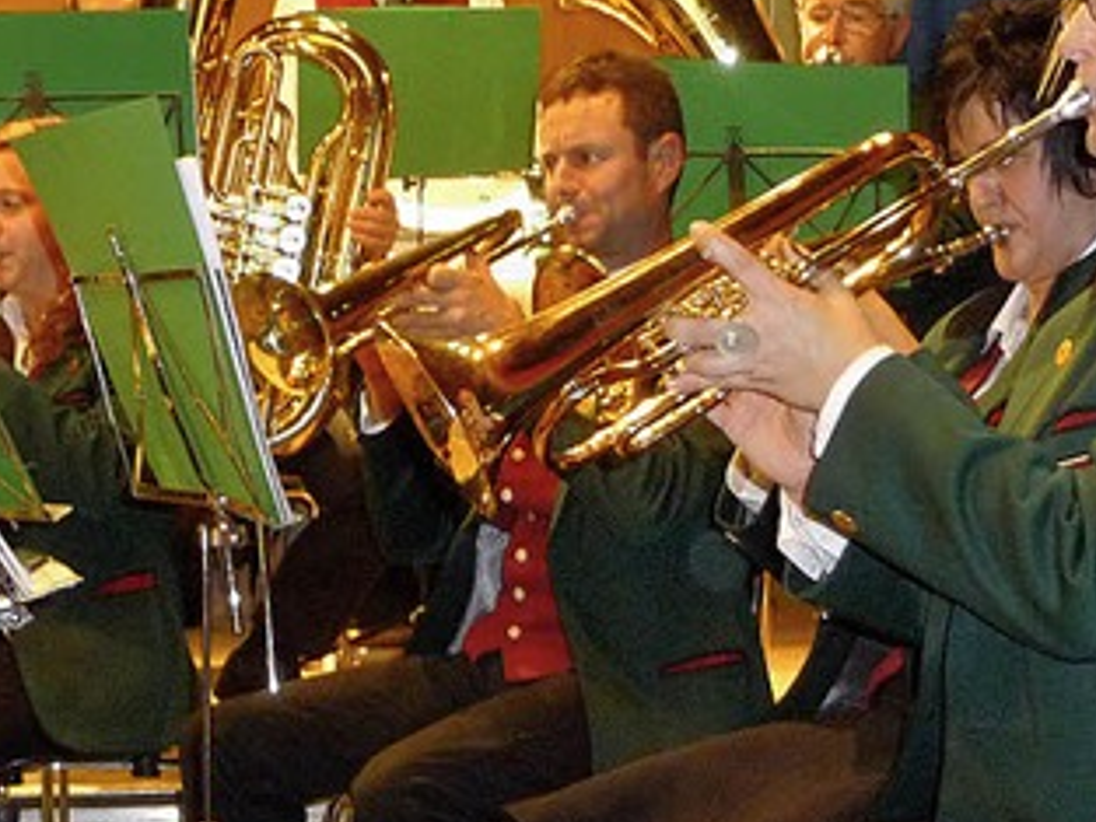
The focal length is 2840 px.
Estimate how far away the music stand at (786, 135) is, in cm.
446.9
